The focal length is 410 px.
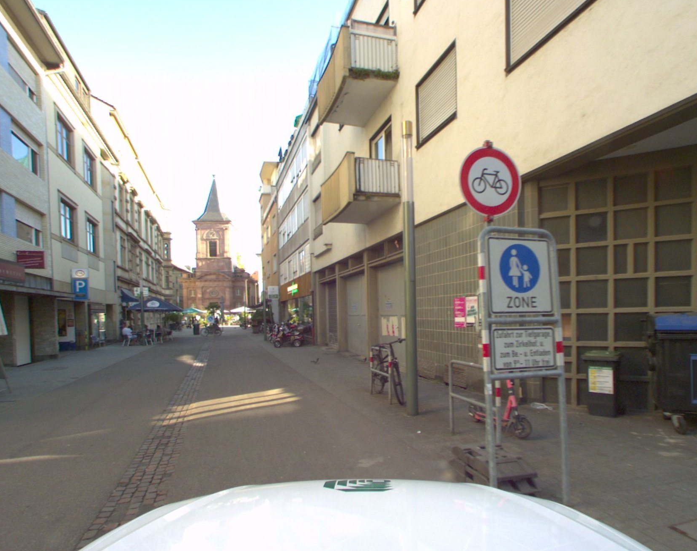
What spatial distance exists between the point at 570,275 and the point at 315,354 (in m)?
11.5

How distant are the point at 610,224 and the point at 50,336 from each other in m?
19.8

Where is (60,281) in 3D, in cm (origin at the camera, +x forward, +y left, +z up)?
(1858, 1292, -32)

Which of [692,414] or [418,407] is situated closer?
[692,414]

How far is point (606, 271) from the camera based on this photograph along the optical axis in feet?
20.5

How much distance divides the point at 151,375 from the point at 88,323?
43.4 ft

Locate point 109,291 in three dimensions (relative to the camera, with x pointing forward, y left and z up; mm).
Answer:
(25963, 15035, -1046)

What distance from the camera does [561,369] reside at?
6.42 metres

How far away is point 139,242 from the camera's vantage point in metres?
38.8

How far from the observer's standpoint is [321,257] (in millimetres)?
19459

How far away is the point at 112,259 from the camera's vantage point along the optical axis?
87.3 feet

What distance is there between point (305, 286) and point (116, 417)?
53.5 ft

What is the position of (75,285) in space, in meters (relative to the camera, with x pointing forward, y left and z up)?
(19.80, 13.04, -0.53)

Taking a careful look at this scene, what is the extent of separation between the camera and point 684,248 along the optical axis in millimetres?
5857

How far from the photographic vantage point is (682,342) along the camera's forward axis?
15.8 ft

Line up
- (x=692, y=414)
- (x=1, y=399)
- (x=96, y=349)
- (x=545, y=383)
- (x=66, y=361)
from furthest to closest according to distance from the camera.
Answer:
(x=96, y=349) > (x=66, y=361) > (x=1, y=399) > (x=545, y=383) > (x=692, y=414)

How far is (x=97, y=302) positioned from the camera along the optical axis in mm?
24098

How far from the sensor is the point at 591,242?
635 centimetres

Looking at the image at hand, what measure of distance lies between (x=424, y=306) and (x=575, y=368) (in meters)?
3.93

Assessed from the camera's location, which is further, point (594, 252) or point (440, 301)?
point (440, 301)

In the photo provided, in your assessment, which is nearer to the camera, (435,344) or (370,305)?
(435,344)

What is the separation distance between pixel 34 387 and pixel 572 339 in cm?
1156

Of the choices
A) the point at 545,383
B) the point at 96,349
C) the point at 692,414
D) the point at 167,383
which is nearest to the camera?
the point at 692,414
